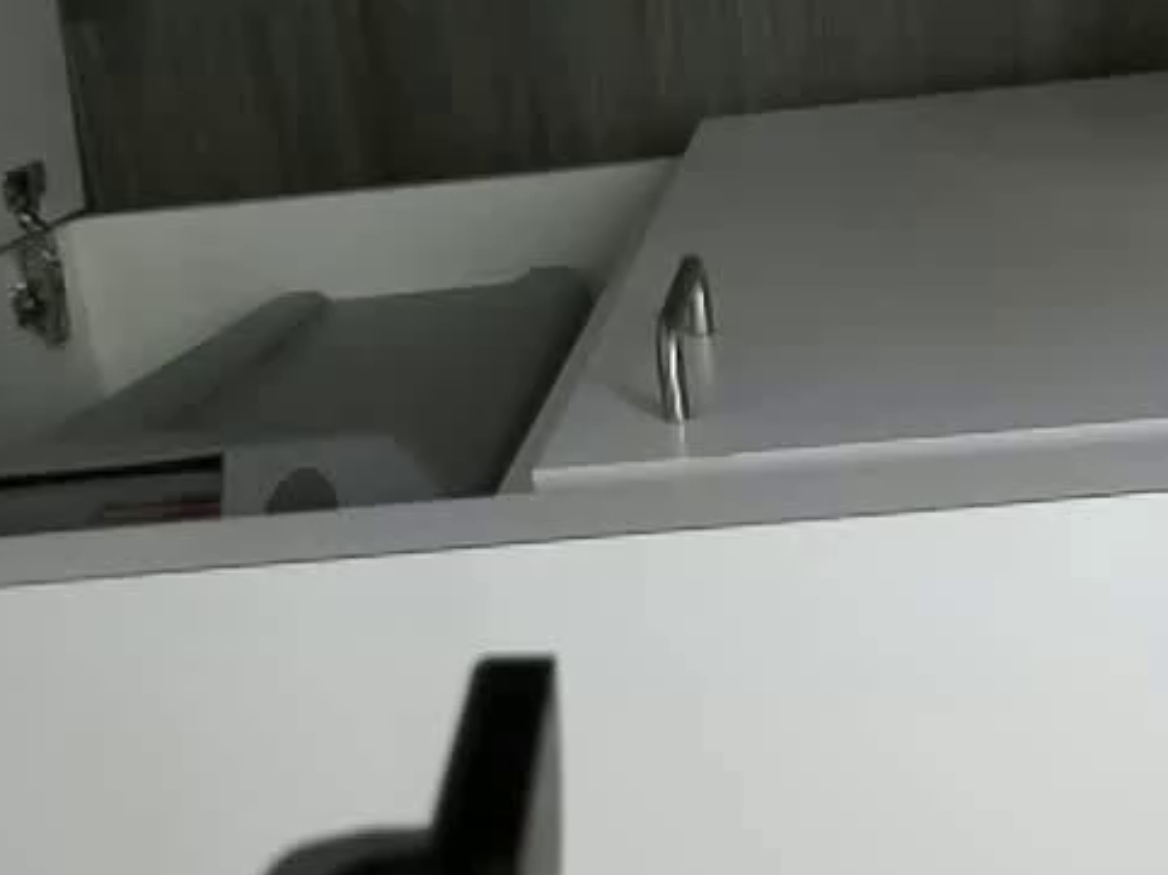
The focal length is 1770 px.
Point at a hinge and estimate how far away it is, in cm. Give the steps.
Pixel: (44, 286)
Endpoints: (37, 162), (50, 343)
Span in pixels = √((50 - 37)² + (343 - 162)²) = 181 px
True span ≈ 11.8 cm
Depth = focal length · true span / span in pixels = 1770 · 11.8 / 181 = 115.4 cm
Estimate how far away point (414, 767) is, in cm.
47.5
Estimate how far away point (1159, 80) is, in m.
1.191
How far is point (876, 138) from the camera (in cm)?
109.2
